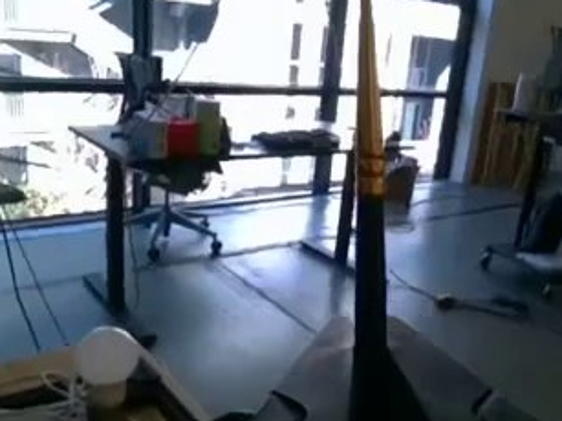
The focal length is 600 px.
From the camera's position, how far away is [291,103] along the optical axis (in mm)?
4508

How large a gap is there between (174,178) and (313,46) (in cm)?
256.2

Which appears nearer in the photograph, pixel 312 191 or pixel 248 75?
pixel 248 75

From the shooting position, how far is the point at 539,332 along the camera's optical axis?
2.840 m

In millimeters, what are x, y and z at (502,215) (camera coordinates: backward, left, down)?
(-4750, -1815, 38)

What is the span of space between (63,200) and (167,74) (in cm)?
103.8

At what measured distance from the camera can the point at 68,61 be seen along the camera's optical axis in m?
3.537

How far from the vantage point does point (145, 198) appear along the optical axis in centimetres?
376.8

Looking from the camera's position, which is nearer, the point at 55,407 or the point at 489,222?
the point at 55,407

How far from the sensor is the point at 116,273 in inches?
107.00

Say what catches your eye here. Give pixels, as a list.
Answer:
- brush (361, 182)

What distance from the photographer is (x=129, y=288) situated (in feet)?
9.792

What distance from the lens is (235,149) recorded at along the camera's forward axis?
2557 mm

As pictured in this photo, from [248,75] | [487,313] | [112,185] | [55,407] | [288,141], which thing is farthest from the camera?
[248,75]

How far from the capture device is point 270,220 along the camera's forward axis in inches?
163.55

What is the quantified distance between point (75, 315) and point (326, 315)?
1157 mm

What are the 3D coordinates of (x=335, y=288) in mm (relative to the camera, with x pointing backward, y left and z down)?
(-3199, -303, 424)

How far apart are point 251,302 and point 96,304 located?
2.423ft
